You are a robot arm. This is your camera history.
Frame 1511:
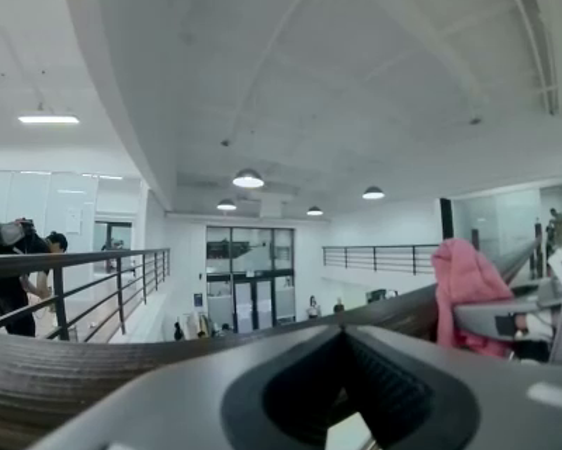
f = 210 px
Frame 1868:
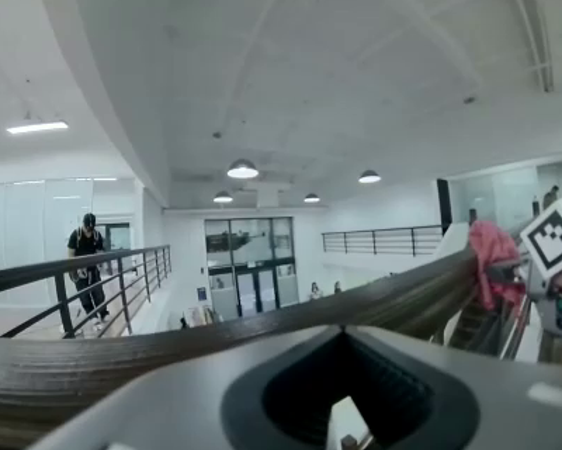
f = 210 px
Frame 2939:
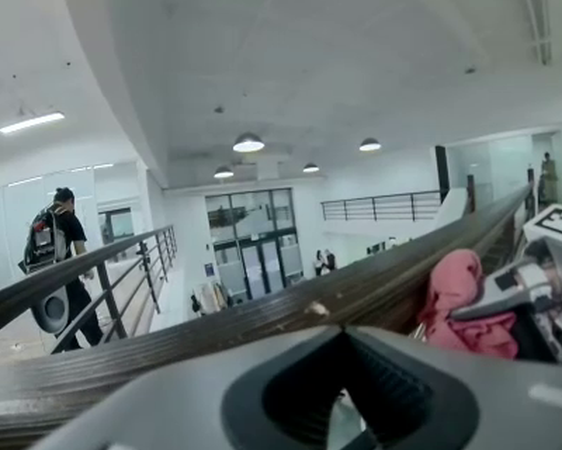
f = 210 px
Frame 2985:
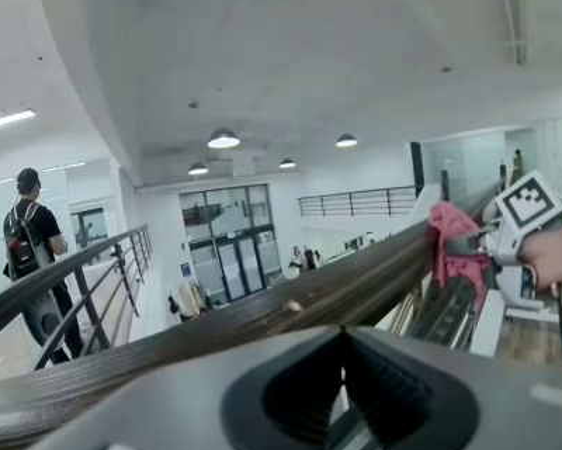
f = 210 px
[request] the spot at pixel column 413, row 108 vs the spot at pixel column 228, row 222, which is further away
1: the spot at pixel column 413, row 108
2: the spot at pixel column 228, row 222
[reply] 2
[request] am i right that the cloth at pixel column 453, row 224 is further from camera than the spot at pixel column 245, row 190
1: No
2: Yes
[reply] 1
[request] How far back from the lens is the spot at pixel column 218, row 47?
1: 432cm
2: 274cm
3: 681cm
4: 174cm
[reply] 2
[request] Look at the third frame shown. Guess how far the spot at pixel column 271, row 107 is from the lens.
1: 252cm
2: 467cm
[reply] 2
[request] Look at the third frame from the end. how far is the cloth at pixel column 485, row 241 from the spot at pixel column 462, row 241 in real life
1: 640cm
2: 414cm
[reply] 2
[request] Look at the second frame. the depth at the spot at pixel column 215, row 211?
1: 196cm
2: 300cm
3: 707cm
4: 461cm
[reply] 3
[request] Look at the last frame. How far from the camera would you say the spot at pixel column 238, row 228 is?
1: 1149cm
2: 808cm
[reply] 2
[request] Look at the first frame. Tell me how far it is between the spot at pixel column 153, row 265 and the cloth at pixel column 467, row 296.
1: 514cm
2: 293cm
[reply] 1
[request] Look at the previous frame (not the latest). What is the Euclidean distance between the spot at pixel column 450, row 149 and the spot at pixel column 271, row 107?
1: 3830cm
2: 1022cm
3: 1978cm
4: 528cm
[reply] 4
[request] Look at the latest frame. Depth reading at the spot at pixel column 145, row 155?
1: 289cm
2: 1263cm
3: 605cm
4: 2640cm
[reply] 3
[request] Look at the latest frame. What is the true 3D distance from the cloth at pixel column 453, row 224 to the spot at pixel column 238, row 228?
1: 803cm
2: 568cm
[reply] 1
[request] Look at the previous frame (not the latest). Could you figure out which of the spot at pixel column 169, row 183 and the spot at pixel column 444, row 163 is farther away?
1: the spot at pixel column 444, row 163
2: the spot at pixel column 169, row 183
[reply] 2
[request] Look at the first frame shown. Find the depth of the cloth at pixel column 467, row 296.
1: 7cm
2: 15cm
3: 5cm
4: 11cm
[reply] 2
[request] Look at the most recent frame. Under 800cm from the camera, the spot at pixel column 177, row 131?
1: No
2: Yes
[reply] 2
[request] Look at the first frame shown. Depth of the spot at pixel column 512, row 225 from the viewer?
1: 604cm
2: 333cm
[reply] 2
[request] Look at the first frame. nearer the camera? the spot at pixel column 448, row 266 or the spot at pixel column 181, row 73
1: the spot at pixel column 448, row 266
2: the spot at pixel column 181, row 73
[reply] 1
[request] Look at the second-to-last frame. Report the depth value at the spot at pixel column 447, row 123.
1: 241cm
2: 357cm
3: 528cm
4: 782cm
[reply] 2
